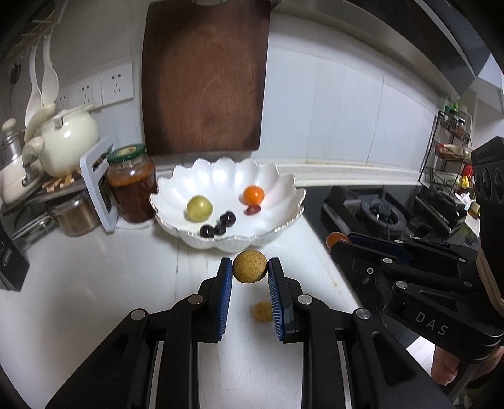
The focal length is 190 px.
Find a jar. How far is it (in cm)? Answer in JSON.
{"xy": [132, 170], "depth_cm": 29.0}
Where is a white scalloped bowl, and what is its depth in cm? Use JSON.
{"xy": [223, 181], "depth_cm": 45.6}
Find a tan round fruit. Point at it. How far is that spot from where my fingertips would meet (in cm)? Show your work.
Where the fingertips would meet: pixel (249, 264), depth: about 13.1 cm
Tan round fruit: pixel (251, 263), depth: about 11.2 cm
Ahead = object depth - fingertip depth = 11.2 - 13.1 = -1.9 cm
Right of the fingertips: about 0.1 cm
Down from the fingertips: about -0.5 cm
Distance = sqrt(ahead^2 + right^2 + down^2) = sqrt((-1.9)^2 + 0.1^2 + (-0.5)^2) = 2.0 cm
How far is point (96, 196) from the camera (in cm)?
25.5
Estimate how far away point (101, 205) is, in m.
0.272
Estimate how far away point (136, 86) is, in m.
0.306
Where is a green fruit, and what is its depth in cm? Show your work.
Location: (200, 208)
Edges: (189, 218), (208, 199)
Apparent size = sqrt((208 - 189)^2 + (218 - 199)^2) = 27 px
Actual size: about 4.7 cm
Distance = focal length * actual size / apparent size = 190 * 4.7 / 27 = 33.1 cm
